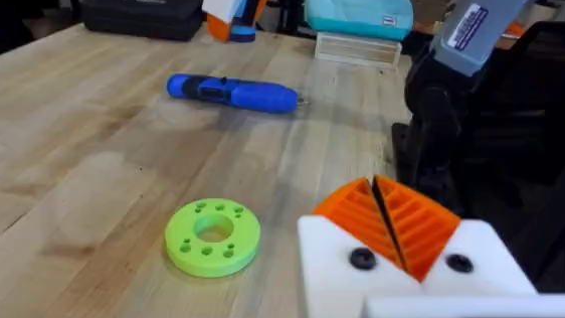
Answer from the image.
Input: To pick up the lime-green disc, how wide is it across? In inches, please. A rough figure will do.
Output: The span of the lime-green disc from edge to edge is 3 in.
Input: What's the z-distance of the lime-green disc from the camera? In inches, please. A rough figure will do.
Output: The distance between the camera and the lime-green disc comes out to 14 in.
Input: Guess how far the dark screw @ <362, 257> is from the lens. In inches, please. A rough figure will do.
Output: In this image, the depth of the dark screw @ <362, 257> is roughly 5 in.
